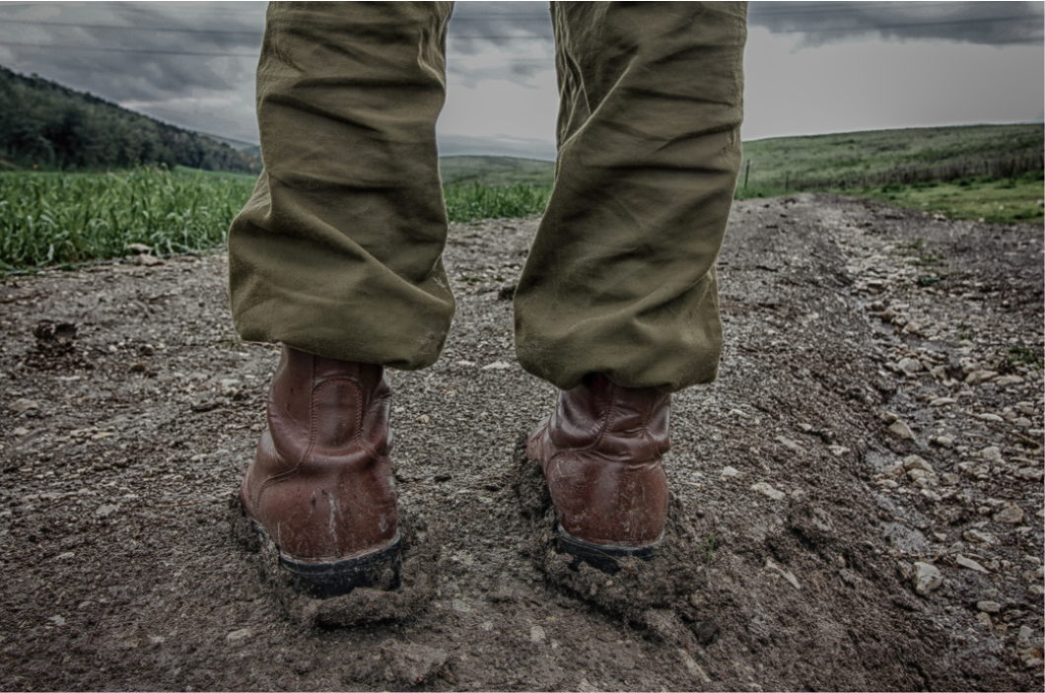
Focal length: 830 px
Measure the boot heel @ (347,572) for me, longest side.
Somewhere around 0.075 m.
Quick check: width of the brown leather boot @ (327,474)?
Probably around 0.098 m.
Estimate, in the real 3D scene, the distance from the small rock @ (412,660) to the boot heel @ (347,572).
Looks like 0.083 m.
